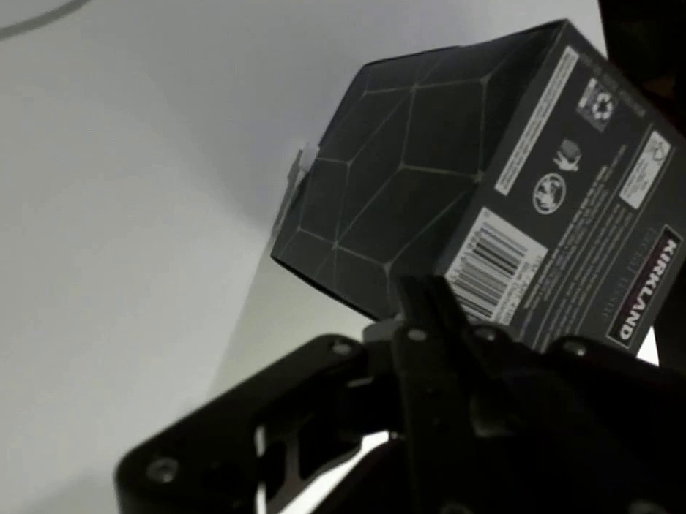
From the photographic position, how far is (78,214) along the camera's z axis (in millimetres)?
245

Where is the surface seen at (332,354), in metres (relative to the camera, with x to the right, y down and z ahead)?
(-0.002, 0.021, 0.118)

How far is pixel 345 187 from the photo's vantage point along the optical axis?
0.776 feet

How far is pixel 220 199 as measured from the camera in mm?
271

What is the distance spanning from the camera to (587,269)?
0.625ft

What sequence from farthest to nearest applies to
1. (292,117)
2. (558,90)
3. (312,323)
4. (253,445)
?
1. (312,323)
2. (292,117)
3. (558,90)
4. (253,445)

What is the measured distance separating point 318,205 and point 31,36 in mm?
141

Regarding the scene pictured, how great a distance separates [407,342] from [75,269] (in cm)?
19.2

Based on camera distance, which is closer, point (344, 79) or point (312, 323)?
point (344, 79)

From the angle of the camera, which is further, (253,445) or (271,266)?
(271,266)

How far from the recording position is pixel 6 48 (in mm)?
216

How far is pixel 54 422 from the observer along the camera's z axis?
27.0cm

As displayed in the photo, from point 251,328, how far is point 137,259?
74 millimetres

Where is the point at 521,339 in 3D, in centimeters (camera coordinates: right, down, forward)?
(6.1, 2.8, 18.6)

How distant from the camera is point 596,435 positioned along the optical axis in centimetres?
8.9

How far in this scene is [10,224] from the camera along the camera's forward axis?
23.5 centimetres

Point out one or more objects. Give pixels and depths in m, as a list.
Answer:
- barcode [495, 266]: 0.174 m

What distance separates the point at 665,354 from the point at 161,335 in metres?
0.957
